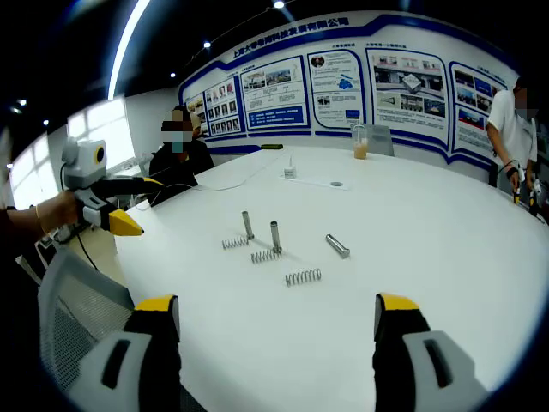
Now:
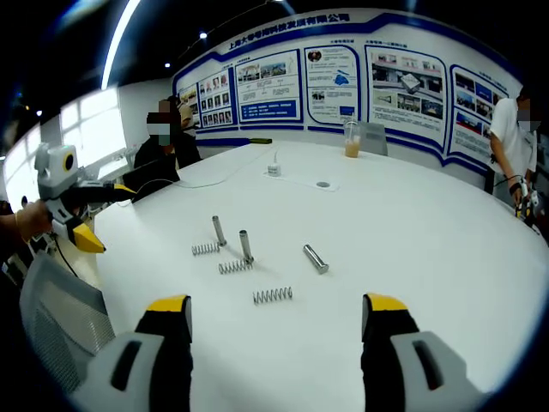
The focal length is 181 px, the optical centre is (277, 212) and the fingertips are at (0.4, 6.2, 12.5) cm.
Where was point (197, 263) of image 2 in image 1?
[228, 255]
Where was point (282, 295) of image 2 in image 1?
[312, 277]
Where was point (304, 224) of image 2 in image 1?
[323, 218]
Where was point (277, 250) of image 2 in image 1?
[302, 240]
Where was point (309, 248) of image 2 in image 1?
[331, 236]
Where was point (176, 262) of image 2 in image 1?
[205, 257]
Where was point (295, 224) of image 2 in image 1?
[316, 218]
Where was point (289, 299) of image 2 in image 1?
[318, 280]
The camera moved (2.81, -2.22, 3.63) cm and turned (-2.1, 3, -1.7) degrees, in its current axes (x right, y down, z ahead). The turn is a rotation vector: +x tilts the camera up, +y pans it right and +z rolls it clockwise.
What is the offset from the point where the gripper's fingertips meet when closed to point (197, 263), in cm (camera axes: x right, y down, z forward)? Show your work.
In image 1: (228, 255)
Lens distortion: too large to triangulate
Depth by eye ≈ 27.9 cm
Right of the camera ≈ -13.7 cm
Down from the camera ≈ 8.7 cm
Offset = (right, down, depth) - fingertips = (-13.7, 8.7, 27.9) - (0.4, 6.2, 12.5) = (-14.1, 2.5, 15.4) cm
If I closed now, would that point be between the fingertips? no
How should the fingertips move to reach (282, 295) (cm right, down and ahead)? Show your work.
In image 1: (312, 277)
Lens distortion: too large to triangulate
Depth by eye ≈ 22.4 cm
Right of the camera ≈ 0.7 cm
Down from the camera ≈ 11.2 cm
Offset = (right, down, depth) - fingertips = (0.7, 11.2, 22.4) - (0.4, 6.2, 12.5) = (0.3, 5.0, 9.9) cm
If I closed now, would that point be between the fingertips? no
